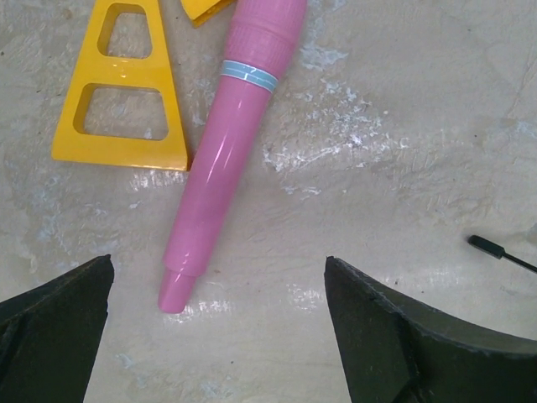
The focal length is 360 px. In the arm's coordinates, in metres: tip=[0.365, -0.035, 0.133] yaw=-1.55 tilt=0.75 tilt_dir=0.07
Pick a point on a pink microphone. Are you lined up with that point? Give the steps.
Pink microphone: at (229, 151)
Where the gripper would land, going straight down: (233, 223)
Offset right in the picture ≈ -0.001 m
Offset up in the picture ≈ 0.050 m
Picture right, in the arm's axes = (cos(yaw), sin(yaw)) = (cos(-1.55), sin(-1.55)) = (0.021, -1.000)
Picture up, in the arm's axes = (-sin(yaw), cos(yaw)) = (1.000, 0.021)
Move = offset right × picture right + offset up × picture up = -0.001 × (0.021, -1.000) + 0.050 × (1.000, 0.021) = (0.050, 0.002) m
Goal = tip + move = (0.365, -0.035) + (0.050, 0.002) = (0.415, -0.033) m
Distance to move = √(0.050² + 0.002²) = 0.050 m
Lined up (within 0.02 m)? 0.050 ≥ 0.02, so no
